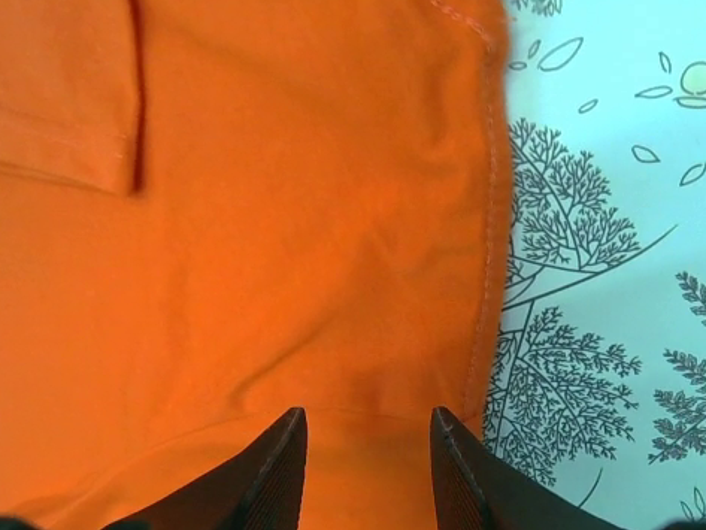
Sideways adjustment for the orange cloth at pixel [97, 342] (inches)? left: 3.9 inches
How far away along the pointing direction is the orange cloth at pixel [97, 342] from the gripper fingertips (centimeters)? 5.8 centimeters
